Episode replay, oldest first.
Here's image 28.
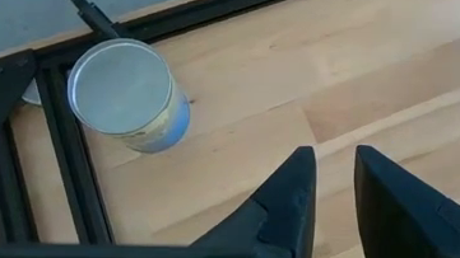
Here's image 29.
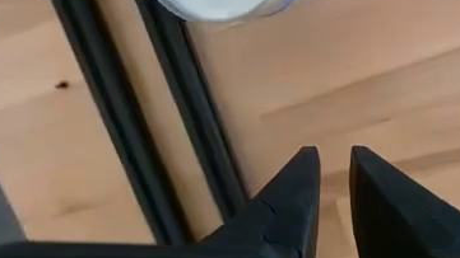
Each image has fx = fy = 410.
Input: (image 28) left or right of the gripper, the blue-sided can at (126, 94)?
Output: Left
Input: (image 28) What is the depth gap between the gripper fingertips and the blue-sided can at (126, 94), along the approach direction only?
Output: 16.6 centimetres
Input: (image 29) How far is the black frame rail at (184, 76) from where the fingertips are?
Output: 18.9 centimetres
